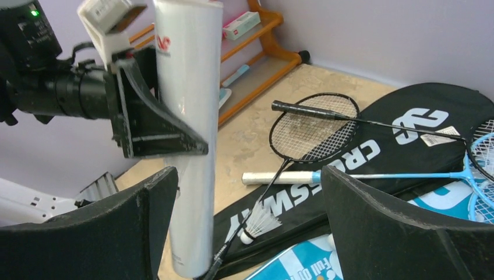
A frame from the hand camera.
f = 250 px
How far to the left or right of where the gripper is pointing is the white-wrapped racket handle seen at [295, 177]? No need to be exact.
right: 9cm
need to line the fingers up with the black cover seen at [295, 200], which way, left or right?
right
Is the white feather shuttlecock seen at [261, 223] on the left or right of the gripper as seen in the photo?
right
Given the gripper's current pointing direction, how far ahead of the fingertips is the white feather shuttlecock seen at [261, 223]? No need to be exact.
roughly 10cm
I need to center on the tube seen at [189, 18]. Shift left or right?
left
